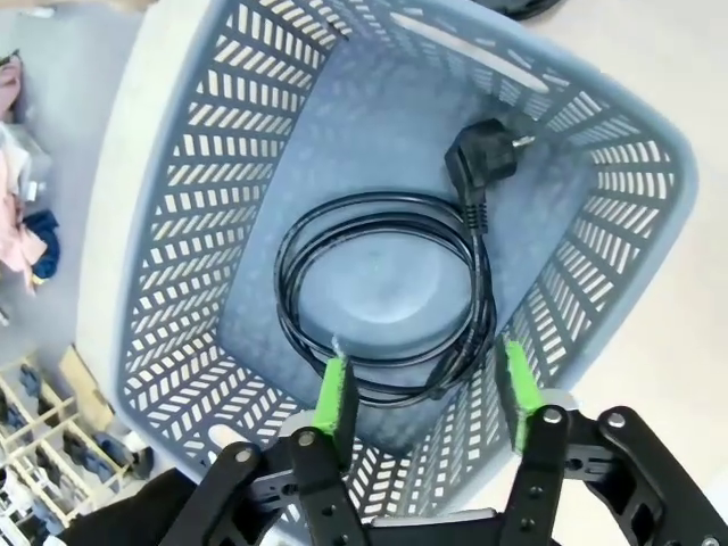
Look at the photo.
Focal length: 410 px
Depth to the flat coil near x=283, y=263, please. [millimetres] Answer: The depth is 299 millimetres.
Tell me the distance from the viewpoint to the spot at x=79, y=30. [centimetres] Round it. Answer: Looks like 138 centimetres.
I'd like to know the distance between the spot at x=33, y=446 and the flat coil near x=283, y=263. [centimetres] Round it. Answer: Just about 249 centimetres.
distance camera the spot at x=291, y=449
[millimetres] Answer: The camera is 98 millimetres from the spot at x=291, y=449.
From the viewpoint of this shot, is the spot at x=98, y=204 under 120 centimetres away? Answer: No.
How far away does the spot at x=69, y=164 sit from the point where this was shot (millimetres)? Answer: Close to 1592 millimetres.
